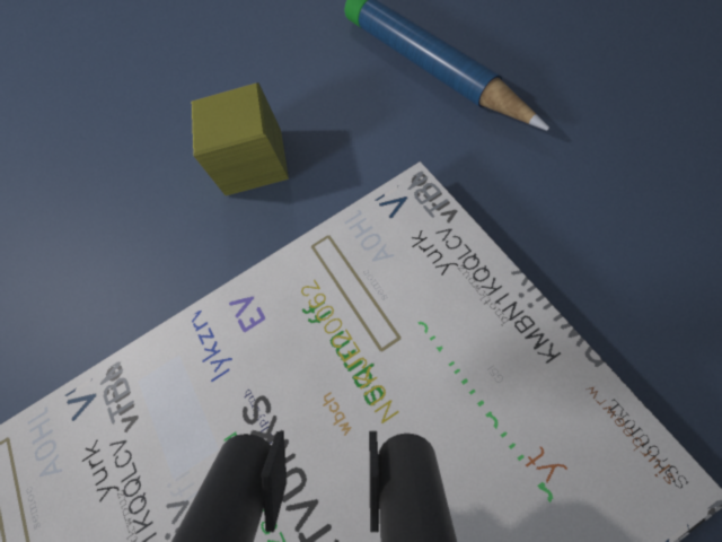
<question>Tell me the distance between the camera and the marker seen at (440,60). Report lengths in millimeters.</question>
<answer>191</answer>
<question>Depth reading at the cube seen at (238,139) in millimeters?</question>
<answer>167</answer>
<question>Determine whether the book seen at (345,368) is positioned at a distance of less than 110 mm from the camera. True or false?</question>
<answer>false</answer>
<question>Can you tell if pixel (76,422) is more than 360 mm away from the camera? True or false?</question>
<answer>false</answer>
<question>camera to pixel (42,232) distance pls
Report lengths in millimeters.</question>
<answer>205</answer>
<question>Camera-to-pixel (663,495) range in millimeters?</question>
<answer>115</answer>
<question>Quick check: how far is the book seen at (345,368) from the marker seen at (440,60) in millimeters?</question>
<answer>144</answer>
